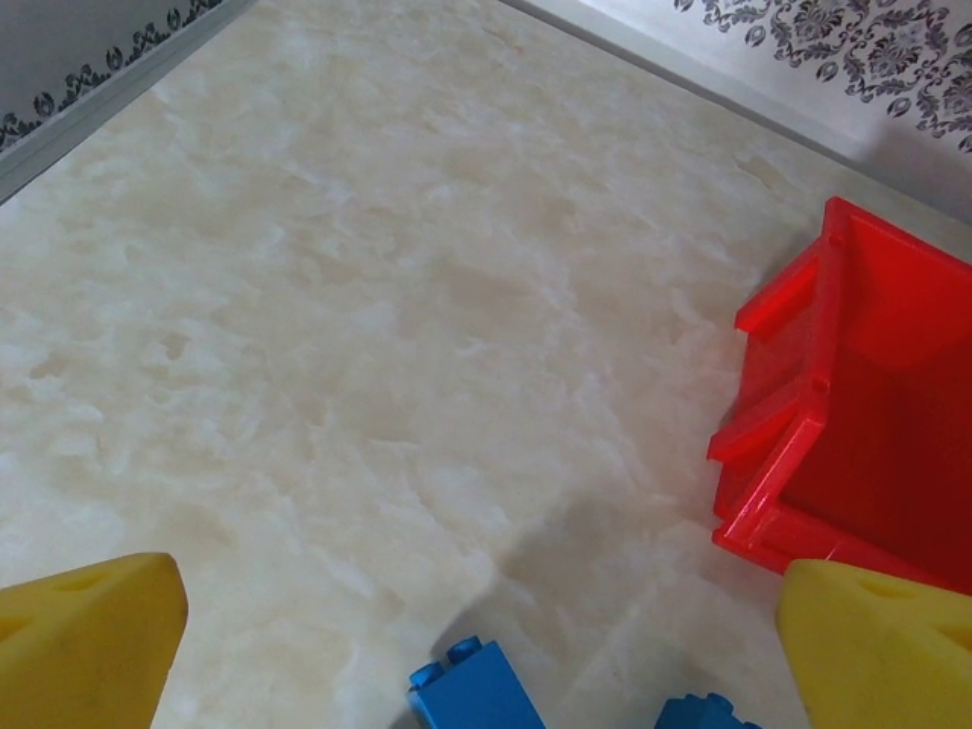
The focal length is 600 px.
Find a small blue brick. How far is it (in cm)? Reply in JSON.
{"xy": [477, 694], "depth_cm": 19.7}
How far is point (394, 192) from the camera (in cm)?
34.0
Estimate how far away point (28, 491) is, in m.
0.22
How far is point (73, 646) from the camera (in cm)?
7.0
